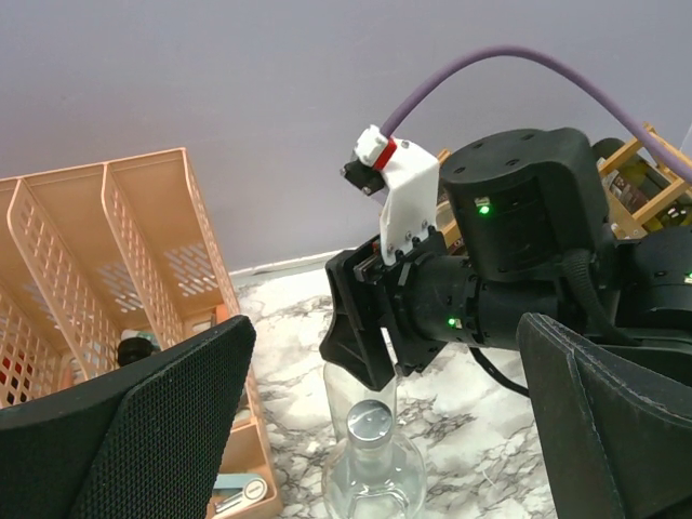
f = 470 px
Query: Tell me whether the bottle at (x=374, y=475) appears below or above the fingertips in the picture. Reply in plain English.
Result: In the picture, the bottle at (x=374, y=475) is below the fingertips.
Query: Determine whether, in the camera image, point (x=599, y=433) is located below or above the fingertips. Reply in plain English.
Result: Point (x=599, y=433) appears below the fingertips in the camera image.
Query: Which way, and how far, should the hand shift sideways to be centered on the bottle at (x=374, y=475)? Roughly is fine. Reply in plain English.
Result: Roughly 19 mm left for the bottle at (x=374, y=475).
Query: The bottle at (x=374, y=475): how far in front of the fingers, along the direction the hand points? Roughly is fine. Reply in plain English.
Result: 27 mm.
